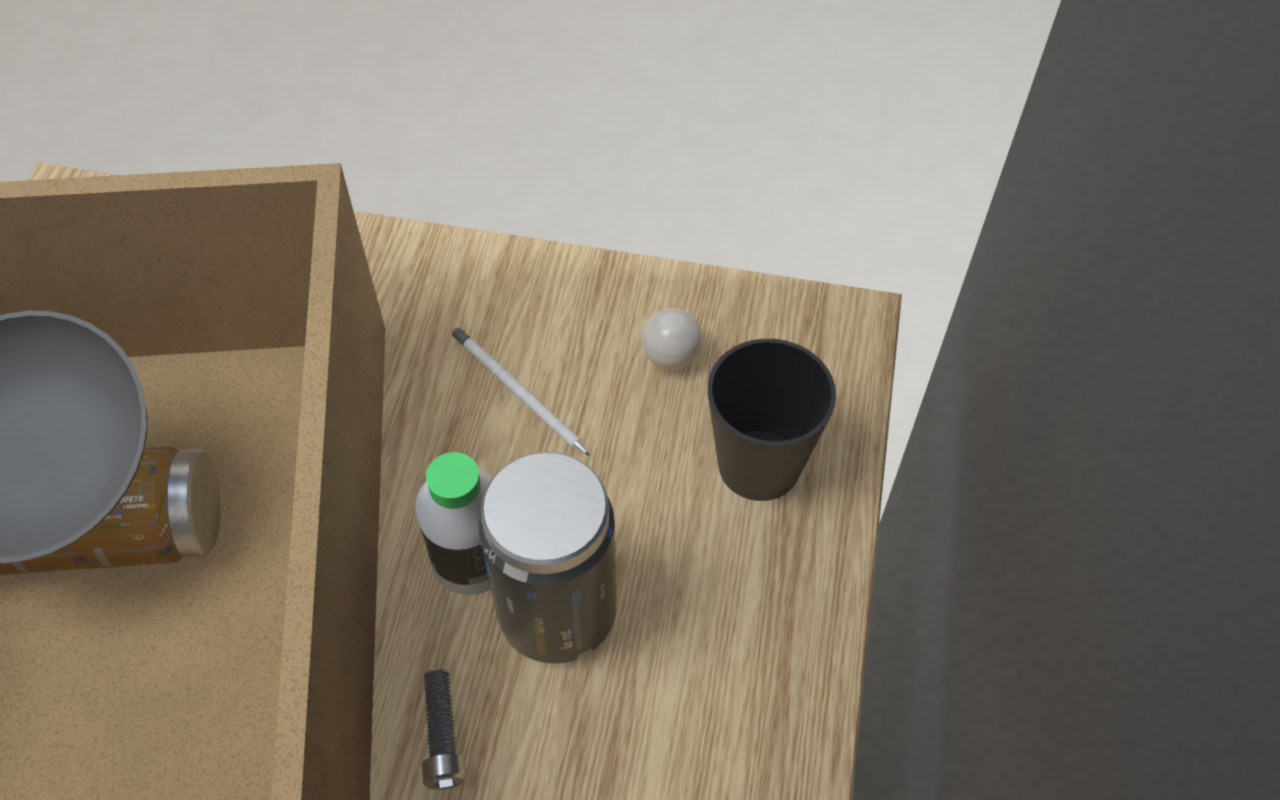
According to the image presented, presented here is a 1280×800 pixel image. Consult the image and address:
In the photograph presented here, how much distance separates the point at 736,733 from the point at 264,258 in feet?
1.386

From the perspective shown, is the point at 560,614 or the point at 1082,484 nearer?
the point at 1082,484

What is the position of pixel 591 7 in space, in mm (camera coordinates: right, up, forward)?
(-92, 742, 2423)

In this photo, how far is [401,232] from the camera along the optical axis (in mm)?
973

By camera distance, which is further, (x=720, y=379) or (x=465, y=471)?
(x=720, y=379)

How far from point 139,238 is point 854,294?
1.615ft

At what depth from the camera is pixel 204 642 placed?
0.788 m

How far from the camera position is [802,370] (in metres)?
0.815

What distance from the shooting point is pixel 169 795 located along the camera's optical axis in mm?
736

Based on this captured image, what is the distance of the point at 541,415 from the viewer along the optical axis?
876 millimetres

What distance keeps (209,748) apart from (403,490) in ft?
0.654

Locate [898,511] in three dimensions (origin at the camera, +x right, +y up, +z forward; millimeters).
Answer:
(223, -96, 1108)

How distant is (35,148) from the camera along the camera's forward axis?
221.5 cm

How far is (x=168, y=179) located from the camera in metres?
0.773

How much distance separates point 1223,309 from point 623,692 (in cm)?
48.4

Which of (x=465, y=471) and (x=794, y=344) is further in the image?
(x=794, y=344)

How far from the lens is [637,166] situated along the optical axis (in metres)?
2.200
